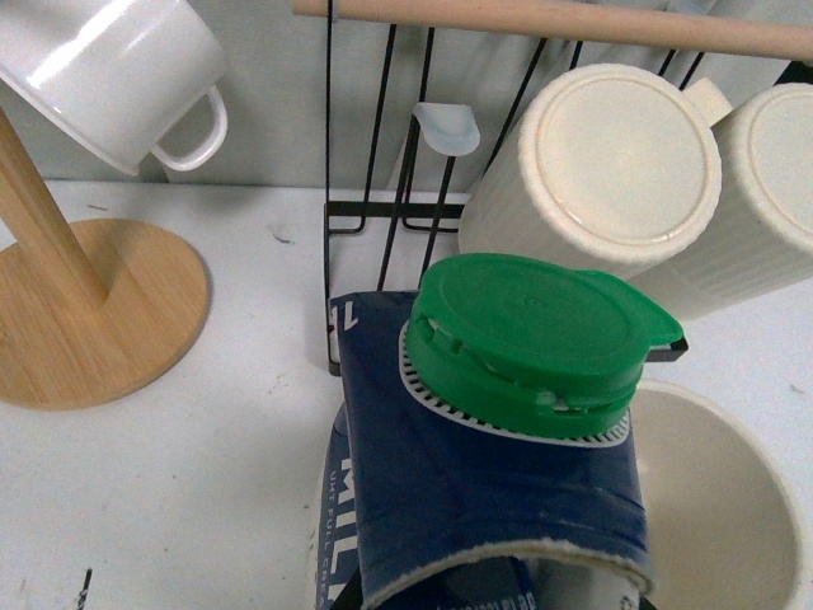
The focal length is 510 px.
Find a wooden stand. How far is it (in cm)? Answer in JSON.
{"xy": [88, 319], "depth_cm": 26.7}
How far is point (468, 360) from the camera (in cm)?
7.3
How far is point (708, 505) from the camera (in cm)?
21.1
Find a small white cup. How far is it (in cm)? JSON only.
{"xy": [128, 65], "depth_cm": 18.6}
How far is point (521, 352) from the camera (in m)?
0.072
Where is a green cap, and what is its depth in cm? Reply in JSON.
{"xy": [534, 329], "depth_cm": 7.7}
